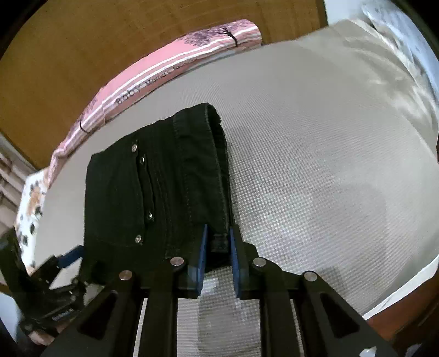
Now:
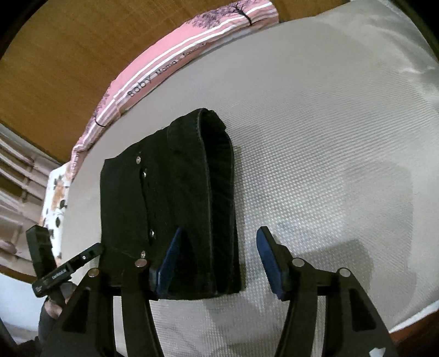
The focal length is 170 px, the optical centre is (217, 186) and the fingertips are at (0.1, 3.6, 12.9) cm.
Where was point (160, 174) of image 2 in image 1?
[163, 157]
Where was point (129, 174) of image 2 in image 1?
[123, 163]
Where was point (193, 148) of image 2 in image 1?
[202, 134]
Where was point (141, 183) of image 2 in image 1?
[138, 169]
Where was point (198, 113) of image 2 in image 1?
[205, 106]
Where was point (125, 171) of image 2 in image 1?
[118, 161]
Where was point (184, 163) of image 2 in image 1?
[194, 147]
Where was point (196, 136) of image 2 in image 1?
[205, 124]
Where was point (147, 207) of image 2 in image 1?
[141, 190]
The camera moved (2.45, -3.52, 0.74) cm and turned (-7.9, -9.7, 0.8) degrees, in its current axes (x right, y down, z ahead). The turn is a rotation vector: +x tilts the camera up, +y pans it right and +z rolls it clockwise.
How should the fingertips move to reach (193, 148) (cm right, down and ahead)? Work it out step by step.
Match in image 1: (202, 134)
Lens distortion: small
Without the rotation = (202, 134) rotated by (7.9, 9.7, -0.8) degrees = (230, 107)
Disparity in y = 107 - 148 = -41 px
Pixels from centre = 107 - 186 = -79 px
Depth = (focal length * move down - pixels from centre * move ahead) / disparity = (170 * (-3.52) - (-79) * 0.74) / (-41) = (-598.4 - (-58.46)) / (-41) = -539.94 / (-41) = 13.2 cm
Right of the camera = (x - centre x) * depth / focal length = (193 - 217) * 13.2 / 170 = -1.9 cm
Down from the camera = (y - centre y) * depth / focal length = (148 - 186) * 13.2 / 170 = -3.0 cm
From the fingertips = (right, down, depth) - fingertips = (-1.9, -3.0, 13.2) - (0.1, 3.6, 12.9) = (-2.0, -6.6, 0.3) cm
If I closed now, would that point be between the fingertips? no
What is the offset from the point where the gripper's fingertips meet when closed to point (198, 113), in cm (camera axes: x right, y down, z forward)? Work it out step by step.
Match in image 1: (205, 106)
Lens distortion: too large to triangulate
Depth by eye: about 13.5 cm
Right of the camera: about -1.6 cm
Down from the camera: about -6.2 cm
From the fingertips = (right, down, depth) - fingertips = (-1.6, -6.2, 13.5) - (0.1, 3.6, 12.9) = (-1.7, -9.8, 0.6) cm
If I closed now, would that point be between the fingertips? no
